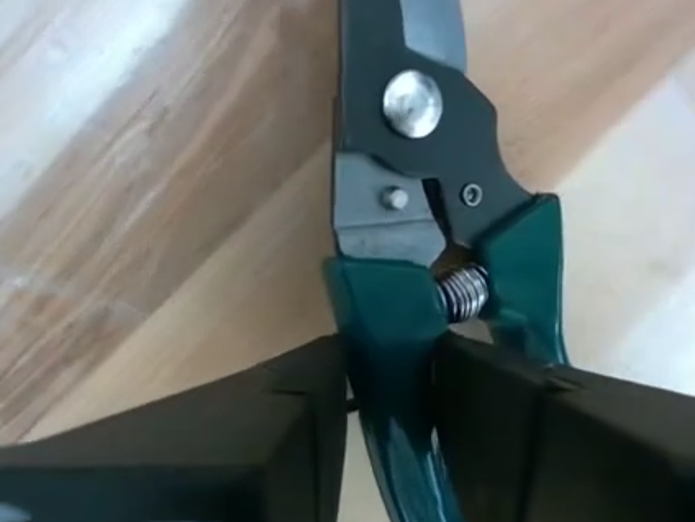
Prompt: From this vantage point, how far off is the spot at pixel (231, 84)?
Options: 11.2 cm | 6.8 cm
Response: 11.2 cm

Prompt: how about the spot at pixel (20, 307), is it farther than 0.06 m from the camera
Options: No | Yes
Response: Yes

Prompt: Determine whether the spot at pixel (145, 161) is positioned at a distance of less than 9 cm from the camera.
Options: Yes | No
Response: No

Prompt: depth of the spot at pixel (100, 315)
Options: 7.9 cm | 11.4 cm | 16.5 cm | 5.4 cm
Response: 11.4 cm

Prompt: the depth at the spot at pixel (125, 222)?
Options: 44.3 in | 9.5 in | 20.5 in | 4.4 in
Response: 4.4 in

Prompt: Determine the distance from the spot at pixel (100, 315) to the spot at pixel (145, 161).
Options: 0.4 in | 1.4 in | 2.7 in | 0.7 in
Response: 1.4 in

